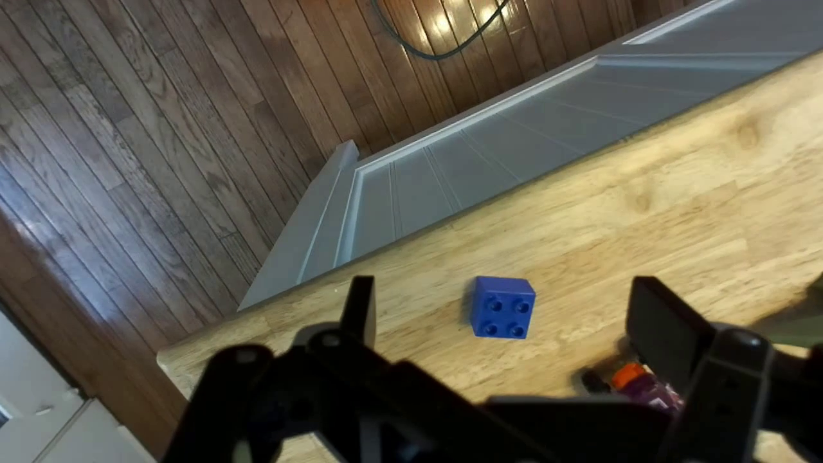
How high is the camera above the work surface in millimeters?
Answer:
257 mm.
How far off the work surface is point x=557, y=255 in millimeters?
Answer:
0 mm.
